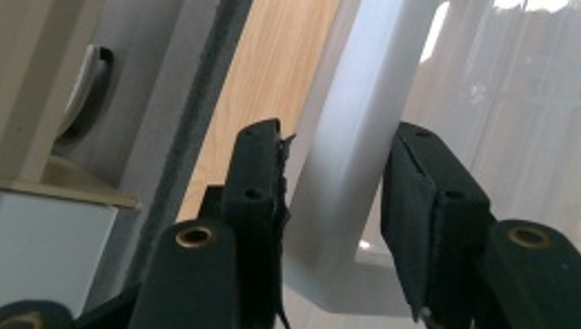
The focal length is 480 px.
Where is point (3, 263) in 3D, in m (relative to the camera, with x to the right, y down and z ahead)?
(-0.711, 0.244, 1.195)

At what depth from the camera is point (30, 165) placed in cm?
119.4

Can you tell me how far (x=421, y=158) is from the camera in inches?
3.56

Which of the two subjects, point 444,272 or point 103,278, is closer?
point 444,272

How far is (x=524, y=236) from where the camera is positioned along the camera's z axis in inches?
2.93

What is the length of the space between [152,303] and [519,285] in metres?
0.047

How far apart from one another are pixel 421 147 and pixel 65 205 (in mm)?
1318

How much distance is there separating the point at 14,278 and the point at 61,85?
1.651ft

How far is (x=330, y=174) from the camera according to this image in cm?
10.4

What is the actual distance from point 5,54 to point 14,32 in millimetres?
56

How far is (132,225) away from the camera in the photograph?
55.08 inches

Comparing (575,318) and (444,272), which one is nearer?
(575,318)

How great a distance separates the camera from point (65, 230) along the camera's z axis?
1272mm

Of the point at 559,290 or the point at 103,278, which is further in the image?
the point at 103,278

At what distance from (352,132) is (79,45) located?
1269 mm

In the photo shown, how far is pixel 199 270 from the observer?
67 mm

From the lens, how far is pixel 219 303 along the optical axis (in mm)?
62

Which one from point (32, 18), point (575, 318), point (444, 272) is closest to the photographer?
point (575, 318)

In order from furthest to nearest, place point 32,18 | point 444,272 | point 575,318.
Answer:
point 32,18 → point 444,272 → point 575,318

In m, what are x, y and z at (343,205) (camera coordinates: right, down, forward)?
(0.011, 0.008, 0.102)

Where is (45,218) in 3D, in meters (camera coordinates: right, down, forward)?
(-0.626, 0.138, 1.232)

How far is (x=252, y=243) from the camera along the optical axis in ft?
0.268

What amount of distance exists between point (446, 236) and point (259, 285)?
1.27 inches
